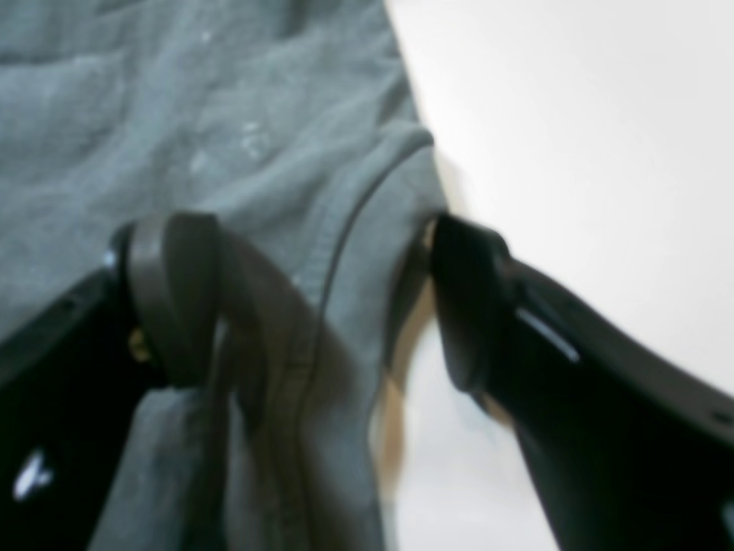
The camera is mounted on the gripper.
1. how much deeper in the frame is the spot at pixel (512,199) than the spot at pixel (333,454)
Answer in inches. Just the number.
1.2
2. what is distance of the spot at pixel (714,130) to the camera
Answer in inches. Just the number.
4.9
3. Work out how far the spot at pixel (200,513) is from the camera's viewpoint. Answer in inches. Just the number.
3.7
